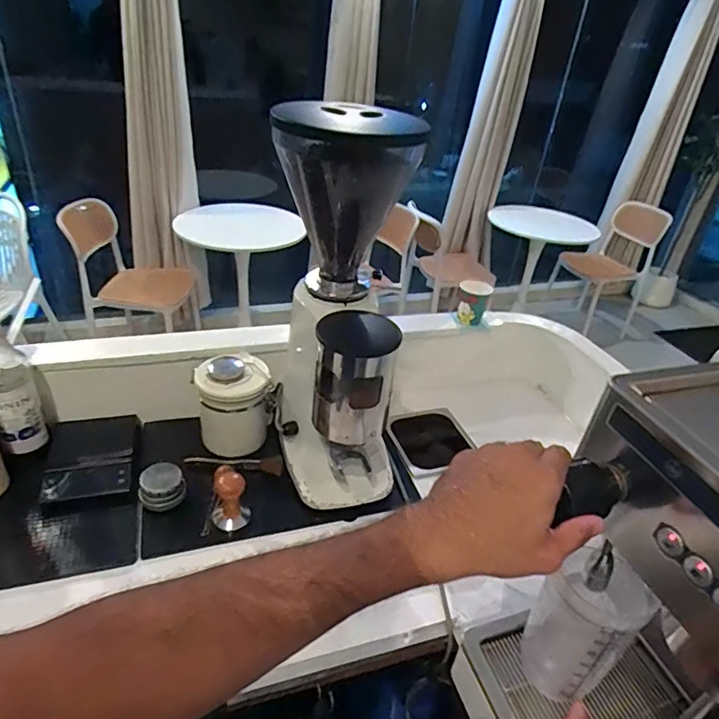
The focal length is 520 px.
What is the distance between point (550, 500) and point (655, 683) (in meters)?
0.37

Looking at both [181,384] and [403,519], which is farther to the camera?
[181,384]

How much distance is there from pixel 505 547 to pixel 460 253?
2393mm

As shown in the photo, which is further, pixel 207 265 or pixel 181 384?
pixel 207 265

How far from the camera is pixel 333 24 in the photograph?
2.11 m

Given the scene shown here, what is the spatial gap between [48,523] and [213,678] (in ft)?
1.99

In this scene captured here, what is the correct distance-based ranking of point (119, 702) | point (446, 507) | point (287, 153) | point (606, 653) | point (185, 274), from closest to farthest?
1. point (119, 702)
2. point (446, 507)
3. point (606, 653)
4. point (287, 153)
5. point (185, 274)

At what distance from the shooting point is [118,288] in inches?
77.92

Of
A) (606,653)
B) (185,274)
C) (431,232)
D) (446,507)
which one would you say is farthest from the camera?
(431,232)

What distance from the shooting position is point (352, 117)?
0.67 m

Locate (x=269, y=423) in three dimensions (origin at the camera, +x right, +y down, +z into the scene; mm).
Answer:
(-157, 111, 896)

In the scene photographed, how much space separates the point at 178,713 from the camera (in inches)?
11.34

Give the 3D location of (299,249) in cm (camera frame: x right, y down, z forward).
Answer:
(-24.5, -45.2, 211.0)

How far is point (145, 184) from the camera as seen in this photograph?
7.314 feet

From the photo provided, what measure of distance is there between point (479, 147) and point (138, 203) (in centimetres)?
156.0

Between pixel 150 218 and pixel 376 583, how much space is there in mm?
2335

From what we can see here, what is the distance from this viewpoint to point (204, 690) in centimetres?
29.0

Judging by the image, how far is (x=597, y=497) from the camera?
15.35 inches

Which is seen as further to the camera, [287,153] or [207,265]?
[207,265]

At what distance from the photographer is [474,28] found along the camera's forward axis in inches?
95.92

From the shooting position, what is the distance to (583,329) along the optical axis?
102.58 inches

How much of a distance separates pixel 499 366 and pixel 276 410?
1.642 ft

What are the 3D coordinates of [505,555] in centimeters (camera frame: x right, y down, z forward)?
(9.2, 12.5, 32.7)
